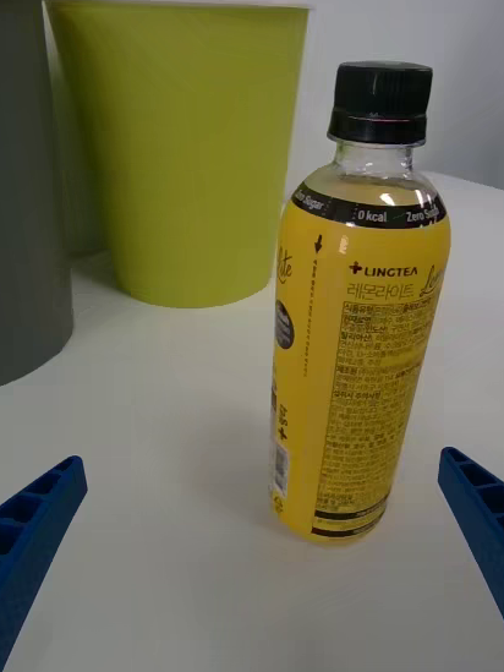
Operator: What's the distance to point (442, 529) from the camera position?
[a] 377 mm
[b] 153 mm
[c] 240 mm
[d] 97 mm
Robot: c
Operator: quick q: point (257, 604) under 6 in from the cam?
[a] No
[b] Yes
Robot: a
